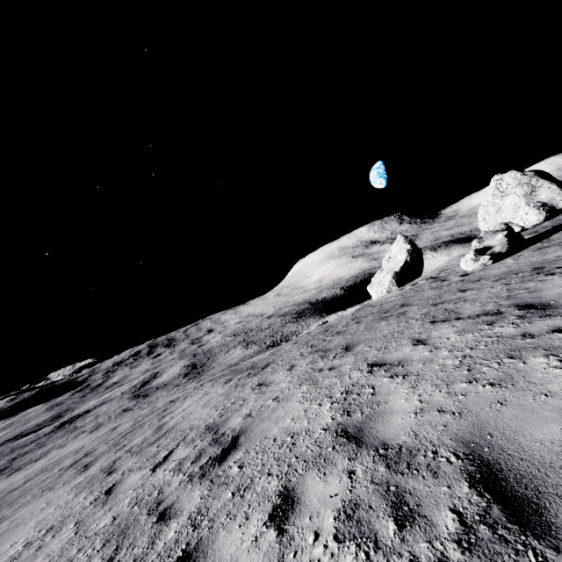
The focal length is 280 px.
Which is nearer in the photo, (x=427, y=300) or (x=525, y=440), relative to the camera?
(x=525, y=440)

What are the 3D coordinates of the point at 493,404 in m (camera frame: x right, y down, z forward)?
(2.18, 1.27, 2.88)

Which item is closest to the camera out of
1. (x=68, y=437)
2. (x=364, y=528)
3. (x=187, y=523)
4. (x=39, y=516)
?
(x=364, y=528)

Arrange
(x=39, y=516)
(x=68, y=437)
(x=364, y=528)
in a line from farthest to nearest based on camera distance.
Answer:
(x=68, y=437) → (x=39, y=516) → (x=364, y=528)

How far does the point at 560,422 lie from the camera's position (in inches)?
90.5

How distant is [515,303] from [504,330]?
56.4 inches

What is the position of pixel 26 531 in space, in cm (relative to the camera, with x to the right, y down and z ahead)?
(-489, 482, 540)

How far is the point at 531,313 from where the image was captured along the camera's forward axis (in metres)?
4.64

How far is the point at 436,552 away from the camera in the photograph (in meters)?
1.78

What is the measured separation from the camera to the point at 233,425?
6.03 meters

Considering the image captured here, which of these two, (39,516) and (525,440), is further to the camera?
(39,516)

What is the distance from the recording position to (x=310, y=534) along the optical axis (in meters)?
2.37

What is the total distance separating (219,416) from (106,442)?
714cm

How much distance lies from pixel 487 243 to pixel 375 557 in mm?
12895

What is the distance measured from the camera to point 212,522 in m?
3.14

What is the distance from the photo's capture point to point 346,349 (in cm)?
776

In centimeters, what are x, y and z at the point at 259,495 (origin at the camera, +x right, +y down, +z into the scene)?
(-25, 245, 321)

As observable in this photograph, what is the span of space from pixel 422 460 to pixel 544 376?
1.64 m

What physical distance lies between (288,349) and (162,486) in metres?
8.74

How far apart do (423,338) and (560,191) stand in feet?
89.6

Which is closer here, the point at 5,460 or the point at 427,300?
the point at 427,300

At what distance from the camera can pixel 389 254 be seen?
3359 cm

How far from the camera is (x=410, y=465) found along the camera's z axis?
2598 millimetres
